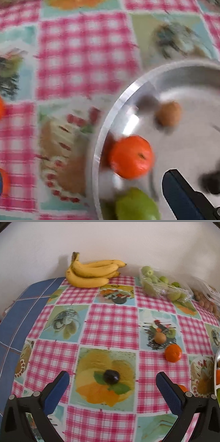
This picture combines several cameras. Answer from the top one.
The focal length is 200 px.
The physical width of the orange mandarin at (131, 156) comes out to 1.6 inches.
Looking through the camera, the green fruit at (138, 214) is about 5.7 inches away.
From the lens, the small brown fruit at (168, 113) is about 7.0 inches away.
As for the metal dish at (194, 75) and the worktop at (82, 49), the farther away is the worktop.
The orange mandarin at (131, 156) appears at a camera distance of 6.2 inches.
